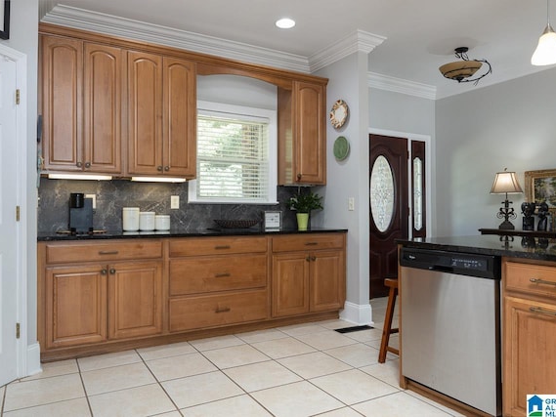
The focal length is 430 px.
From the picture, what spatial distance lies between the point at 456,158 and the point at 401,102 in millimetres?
1046

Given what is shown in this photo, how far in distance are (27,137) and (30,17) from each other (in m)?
0.78

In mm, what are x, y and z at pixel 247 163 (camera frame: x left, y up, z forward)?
(323, 478, 4539)

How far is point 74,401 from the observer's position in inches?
94.5

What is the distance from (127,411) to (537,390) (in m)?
2.02

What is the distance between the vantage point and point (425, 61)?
4.79 m

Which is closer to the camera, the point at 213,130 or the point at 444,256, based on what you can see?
the point at 444,256

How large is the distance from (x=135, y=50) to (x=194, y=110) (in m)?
0.68

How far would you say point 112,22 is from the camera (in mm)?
3701

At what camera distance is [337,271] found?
424cm

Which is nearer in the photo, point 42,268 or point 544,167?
point 42,268

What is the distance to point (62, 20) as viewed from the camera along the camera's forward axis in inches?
139

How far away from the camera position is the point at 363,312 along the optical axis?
4120mm

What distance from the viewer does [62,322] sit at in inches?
118

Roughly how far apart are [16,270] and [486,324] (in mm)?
2763

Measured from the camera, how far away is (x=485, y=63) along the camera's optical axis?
4878mm

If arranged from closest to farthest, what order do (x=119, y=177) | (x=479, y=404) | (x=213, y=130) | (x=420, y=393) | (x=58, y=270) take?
1. (x=479, y=404)
2. (x=420, y=393)
3. (x=58, y=270)
4. (x=119, y=177)
5. (x=213, y=130)

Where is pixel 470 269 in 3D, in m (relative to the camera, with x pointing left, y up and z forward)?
(-0.98, -0.31, 2.18)

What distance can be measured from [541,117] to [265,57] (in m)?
3.07

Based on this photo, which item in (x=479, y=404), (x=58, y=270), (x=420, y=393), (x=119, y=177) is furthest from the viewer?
(x=119, y=177)

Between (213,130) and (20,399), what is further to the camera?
(213,130)

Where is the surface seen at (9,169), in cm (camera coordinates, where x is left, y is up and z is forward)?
(169, 25, 267)

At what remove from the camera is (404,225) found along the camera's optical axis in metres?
5.53
